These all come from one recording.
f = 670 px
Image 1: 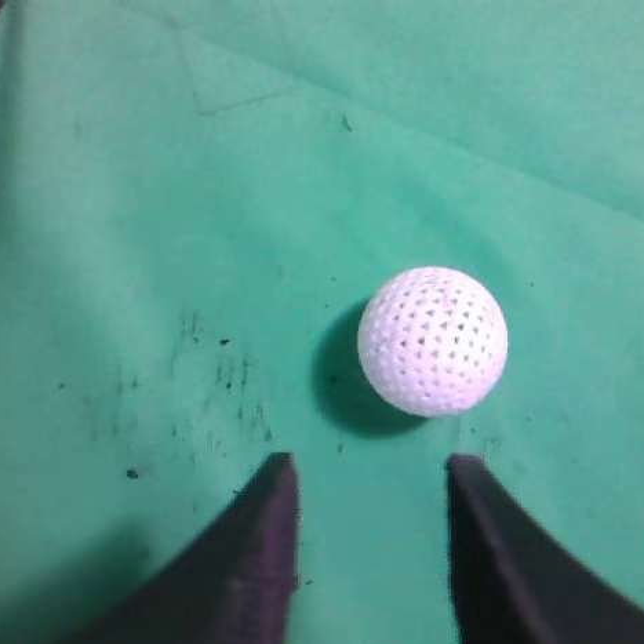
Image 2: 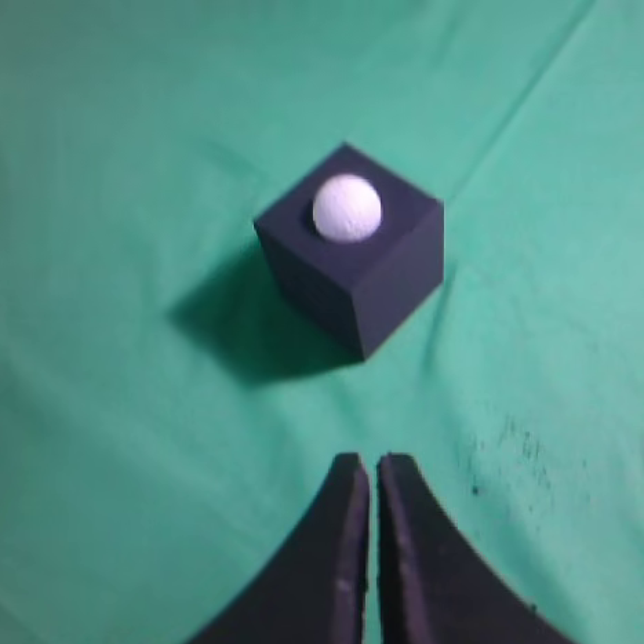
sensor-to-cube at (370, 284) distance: 15.2 in.
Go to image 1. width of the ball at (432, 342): 1.6 in.
